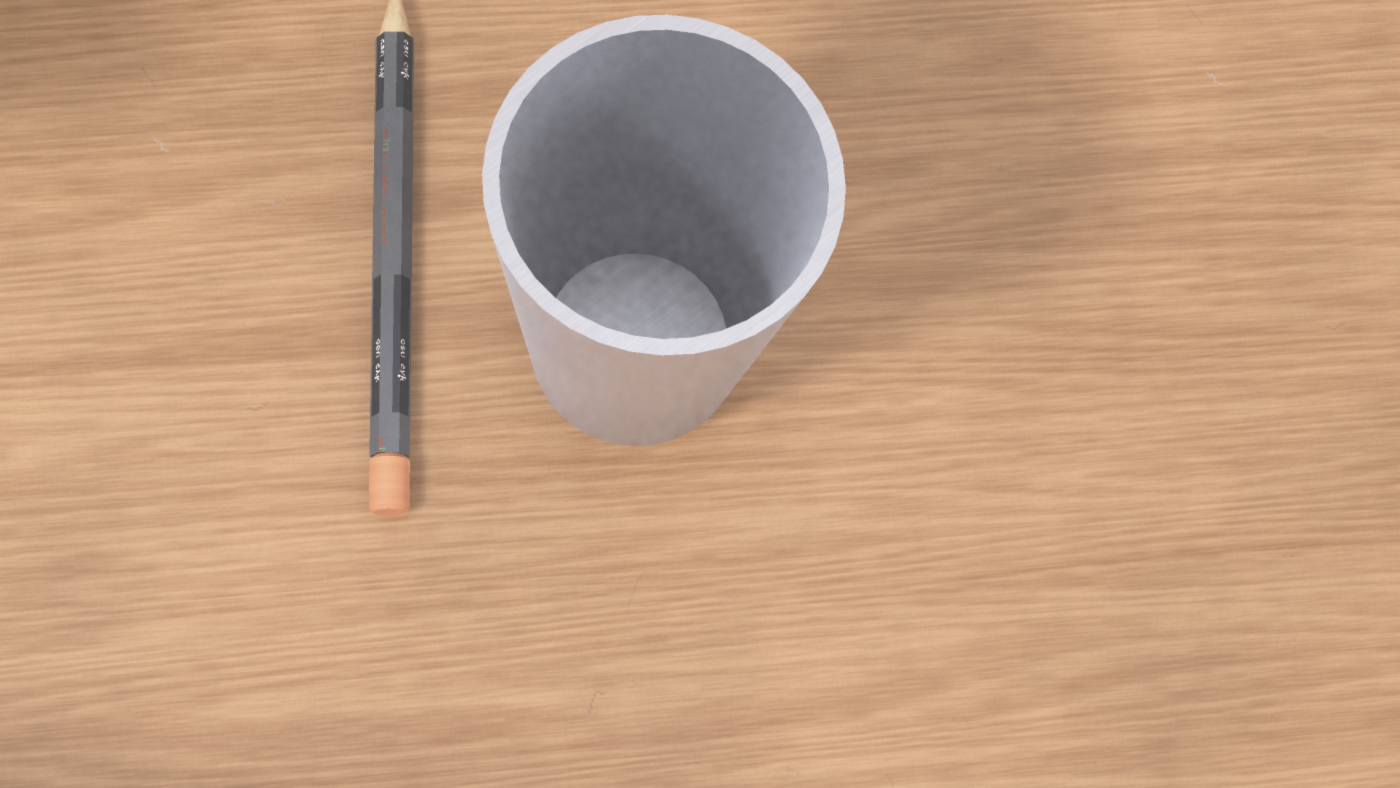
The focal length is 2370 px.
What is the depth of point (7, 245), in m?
0.515
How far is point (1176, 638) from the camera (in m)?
0.511
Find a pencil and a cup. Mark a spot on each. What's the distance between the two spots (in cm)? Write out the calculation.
Pencil: at (392, 267), depth ≈ 51.2 cm
Cup: at (658, 217), depth ≈ 50.5 cm
Offset across the image ≈ 5.8 cm
Depth offset = 51.2 - 50.5 = 0.7 cm
Distance = √(offset across the image² + depth offset²) = √(5.8² + 0.7²) = 5.8 cm
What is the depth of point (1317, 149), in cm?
54.6
